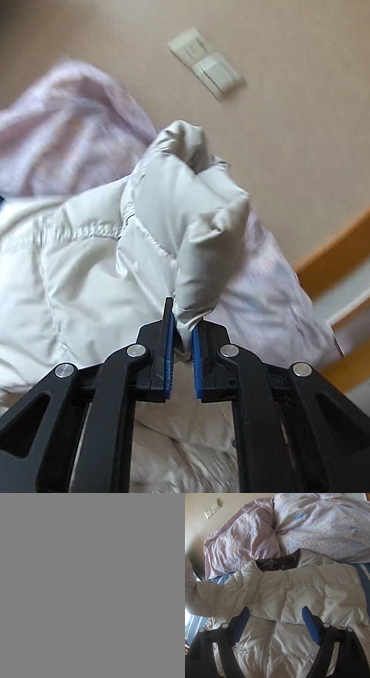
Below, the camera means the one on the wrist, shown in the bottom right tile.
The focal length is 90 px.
<question>Do you think the cream quilted puffer jacket at pixel (290, 595) or point (221, 567) is closer to the camera? Answer in JSON.</question>
<answer>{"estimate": "cream quilted puffer jacket at pixel (290, 595)"}</answer>
<question>Along the viewing direction, how far away is point (345, 605)? (in mm) Answer in JSON.</question>
<answer>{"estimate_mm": 141}</answer>
<question>need distance the cream quilted puffer jacket at pixel (290, 595) to point (221, 567)
(in mm) Answer in JSON.</question>
<answer>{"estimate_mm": 438}</answer>
<question>Compare the depth of point (233, 609) and point (313, 627); which is closer to the camera? Answer in JSON.</question>
<answer>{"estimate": "point (313, 627)"}</answer>
<question>In this photo, does point (290, 636) lie less than 80 mm from the point the shot was taken from? Answer in JSON.</question>
<answer>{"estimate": false}</answer>
<question>How far away from the viewer does point (262, 551) sit? (in mm) Answer in JSON.</question>
<answer>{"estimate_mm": 348}</answer>
